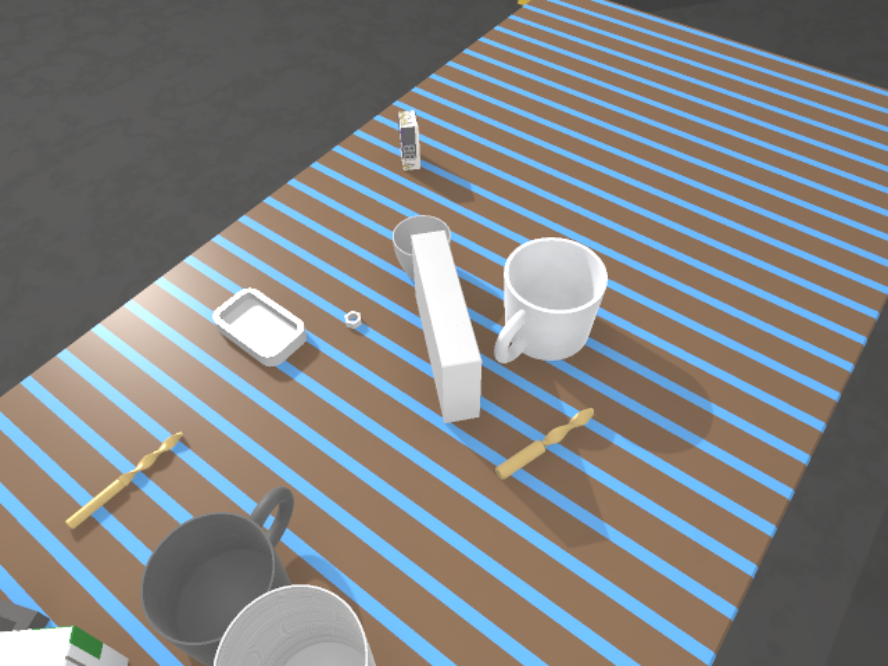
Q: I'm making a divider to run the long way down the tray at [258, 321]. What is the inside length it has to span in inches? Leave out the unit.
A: 2.5
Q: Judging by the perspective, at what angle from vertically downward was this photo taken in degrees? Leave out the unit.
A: 38
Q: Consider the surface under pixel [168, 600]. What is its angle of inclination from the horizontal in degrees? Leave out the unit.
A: 89
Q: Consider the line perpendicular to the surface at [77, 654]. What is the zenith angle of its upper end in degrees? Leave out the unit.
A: 90
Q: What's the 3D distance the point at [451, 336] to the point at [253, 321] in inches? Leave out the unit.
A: 7.7
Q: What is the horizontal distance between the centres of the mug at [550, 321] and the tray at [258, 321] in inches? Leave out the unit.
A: 9.5
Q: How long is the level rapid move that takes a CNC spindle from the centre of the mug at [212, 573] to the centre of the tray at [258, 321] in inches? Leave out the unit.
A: 8.9
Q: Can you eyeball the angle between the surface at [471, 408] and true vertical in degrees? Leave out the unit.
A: 0
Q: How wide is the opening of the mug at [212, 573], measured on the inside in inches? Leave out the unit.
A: 2.9
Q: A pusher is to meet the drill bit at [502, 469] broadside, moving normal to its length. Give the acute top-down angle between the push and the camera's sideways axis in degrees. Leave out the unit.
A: 56
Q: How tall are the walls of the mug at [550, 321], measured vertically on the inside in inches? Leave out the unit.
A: 2.4
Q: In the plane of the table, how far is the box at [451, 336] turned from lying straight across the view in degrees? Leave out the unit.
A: 79
